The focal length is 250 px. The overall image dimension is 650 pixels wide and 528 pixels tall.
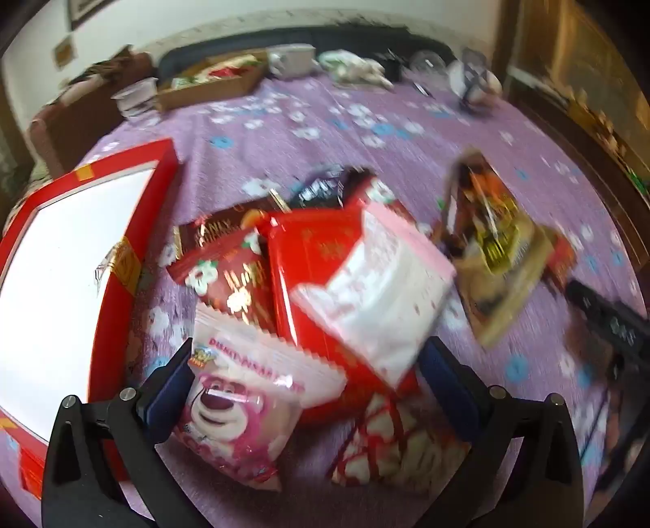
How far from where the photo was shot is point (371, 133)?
0.633 feet

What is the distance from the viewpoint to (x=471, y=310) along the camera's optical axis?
0.336ft

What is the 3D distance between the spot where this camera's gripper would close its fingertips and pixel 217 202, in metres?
0.10

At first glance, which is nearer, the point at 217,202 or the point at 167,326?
the point at 167,326

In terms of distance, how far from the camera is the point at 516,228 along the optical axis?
0.09m

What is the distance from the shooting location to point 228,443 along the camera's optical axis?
62 millimetres

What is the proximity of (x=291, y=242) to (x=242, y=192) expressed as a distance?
7.4 cm

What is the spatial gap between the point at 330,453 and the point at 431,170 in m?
0.19

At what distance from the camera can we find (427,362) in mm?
87

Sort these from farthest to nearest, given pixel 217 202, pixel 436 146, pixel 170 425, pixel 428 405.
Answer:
pixel 436 146, pixel 217 202, pixel 428 405, pixel 170 425

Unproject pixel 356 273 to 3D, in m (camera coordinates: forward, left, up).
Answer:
(0.088, -0.016, -0.002)

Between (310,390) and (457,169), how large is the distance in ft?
0.39

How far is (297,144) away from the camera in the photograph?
0.18 metres

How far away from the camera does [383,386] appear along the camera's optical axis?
7.8 centimetres

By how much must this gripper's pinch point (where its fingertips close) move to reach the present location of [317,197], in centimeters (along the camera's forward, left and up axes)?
(0.5, -0.3, 7.3)

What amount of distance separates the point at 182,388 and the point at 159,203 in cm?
12.2

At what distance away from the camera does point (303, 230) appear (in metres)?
0.10

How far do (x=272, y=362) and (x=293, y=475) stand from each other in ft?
0.16

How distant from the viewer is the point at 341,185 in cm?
13.5

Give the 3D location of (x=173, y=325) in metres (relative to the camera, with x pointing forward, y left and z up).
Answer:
(0.101, 0.064, -0.027)

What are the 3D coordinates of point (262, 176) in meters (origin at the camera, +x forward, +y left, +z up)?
(0.158, 0.033, 0.060)

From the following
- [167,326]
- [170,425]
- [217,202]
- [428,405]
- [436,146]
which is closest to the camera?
[170,425]

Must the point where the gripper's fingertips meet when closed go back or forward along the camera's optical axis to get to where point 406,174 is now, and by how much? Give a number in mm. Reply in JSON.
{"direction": "forward", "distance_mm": 30}

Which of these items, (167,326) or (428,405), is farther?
(167,326)

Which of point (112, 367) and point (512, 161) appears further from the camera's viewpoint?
point (512, 161)

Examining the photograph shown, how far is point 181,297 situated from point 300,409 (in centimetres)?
7.7

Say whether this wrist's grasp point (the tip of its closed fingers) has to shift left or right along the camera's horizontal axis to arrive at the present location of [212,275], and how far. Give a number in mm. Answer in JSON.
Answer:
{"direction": "left", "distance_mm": 38}
